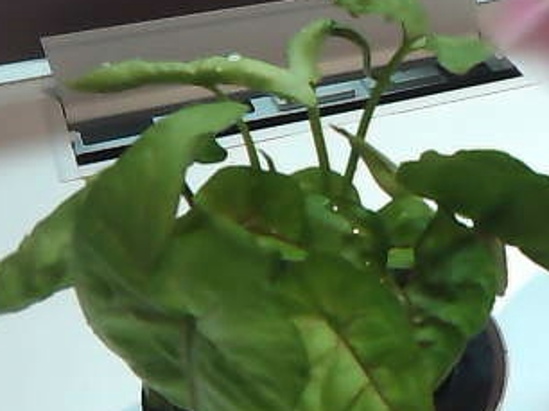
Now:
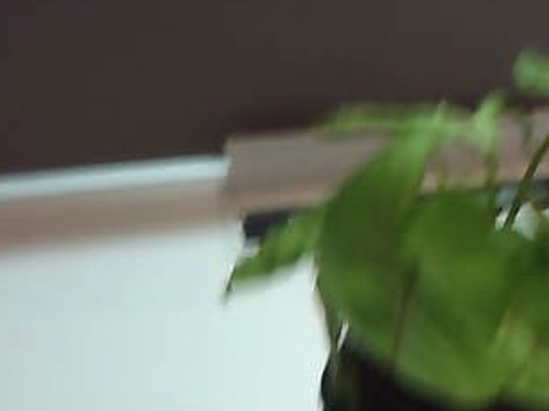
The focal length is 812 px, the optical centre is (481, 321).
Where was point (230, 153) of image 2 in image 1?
[49, 58]
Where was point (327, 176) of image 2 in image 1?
hidden
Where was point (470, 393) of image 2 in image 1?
out of view
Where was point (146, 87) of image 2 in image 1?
out of view
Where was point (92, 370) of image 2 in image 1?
out of view
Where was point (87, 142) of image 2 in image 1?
out of view
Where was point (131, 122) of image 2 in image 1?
out of view
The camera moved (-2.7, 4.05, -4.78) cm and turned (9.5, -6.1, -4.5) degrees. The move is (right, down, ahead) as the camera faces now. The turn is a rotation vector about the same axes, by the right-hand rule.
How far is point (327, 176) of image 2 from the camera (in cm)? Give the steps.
Match in image 1: hidden, so can't triangulate
Depth ~ 78.9 cm
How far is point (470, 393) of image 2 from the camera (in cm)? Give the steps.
Match in image 1: out of view, so can't triangulate
Depth ~ 24.5 cm
